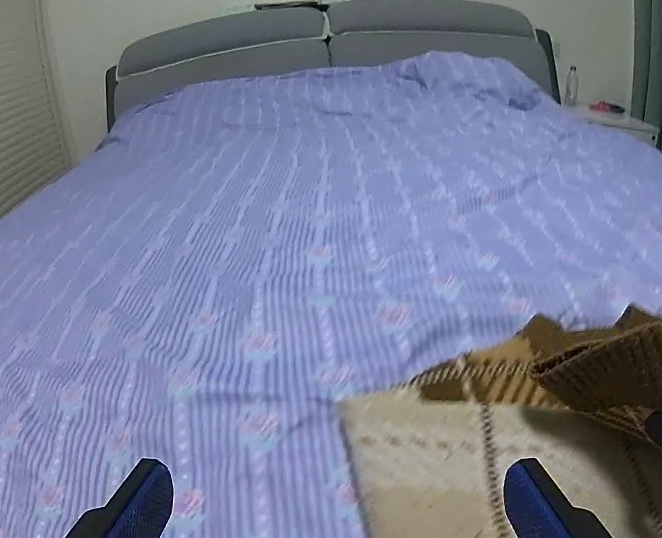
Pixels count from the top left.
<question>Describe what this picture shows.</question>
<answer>A bed with a striped, flowered purple cover fills most of the view, with a partly folded brown and cream checked cloth lying on it and two dark gripper tips at the bottom edge.</answer>
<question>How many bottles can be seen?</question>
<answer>One</answer>
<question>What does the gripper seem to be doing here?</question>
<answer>Folding or handling a checked cloth</answer>
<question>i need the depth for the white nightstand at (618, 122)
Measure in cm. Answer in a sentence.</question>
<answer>Its depth is about 168 cm.</answer>
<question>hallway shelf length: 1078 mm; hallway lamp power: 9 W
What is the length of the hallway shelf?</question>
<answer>The hallway shelf is 1078 mm long.</answer>
